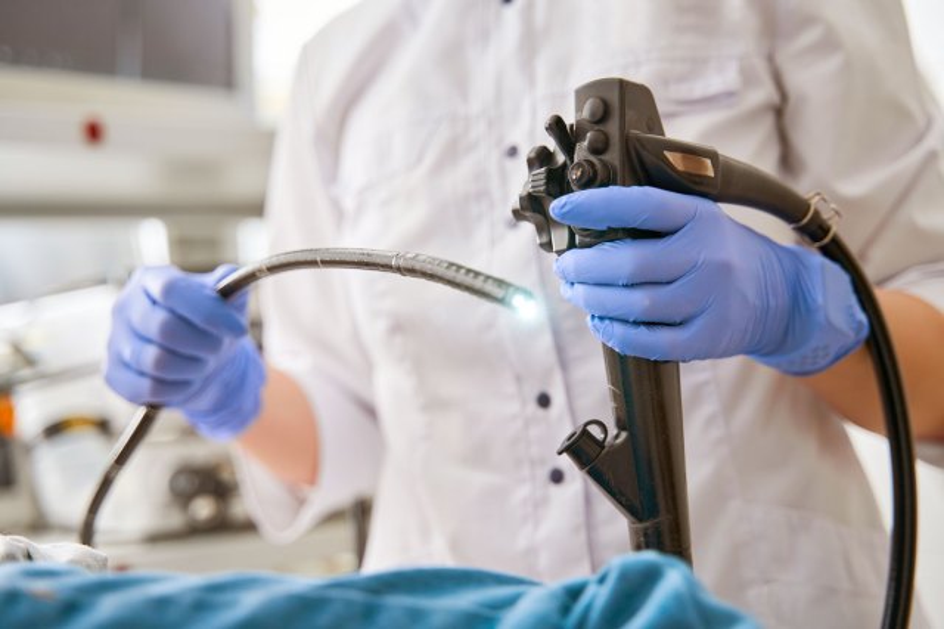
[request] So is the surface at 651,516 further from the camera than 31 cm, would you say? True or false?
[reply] true
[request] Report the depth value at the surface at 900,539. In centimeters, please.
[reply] Looks like 68.4 cm.
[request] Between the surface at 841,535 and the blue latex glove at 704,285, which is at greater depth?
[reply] The surface at 841,535 lies farther out.
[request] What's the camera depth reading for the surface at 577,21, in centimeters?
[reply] It's roughly 85.2 cm from the lens.
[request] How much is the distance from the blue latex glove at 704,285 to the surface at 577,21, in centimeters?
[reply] Close to 26.4 cm.
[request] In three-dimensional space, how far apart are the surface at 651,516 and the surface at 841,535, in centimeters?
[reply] 24.1 cm or so.
